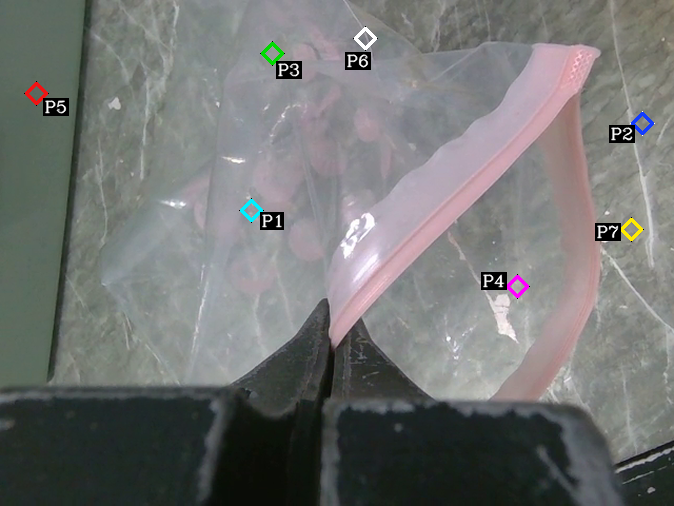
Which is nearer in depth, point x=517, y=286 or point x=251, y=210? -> Point x=517, y=286
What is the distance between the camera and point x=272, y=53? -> About 347 mm
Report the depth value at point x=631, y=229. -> About 279 mm
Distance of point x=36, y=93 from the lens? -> About 359 mm
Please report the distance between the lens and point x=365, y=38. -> About 323 mm
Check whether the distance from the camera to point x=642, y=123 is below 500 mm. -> Yes
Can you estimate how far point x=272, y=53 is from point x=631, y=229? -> About 281 mm
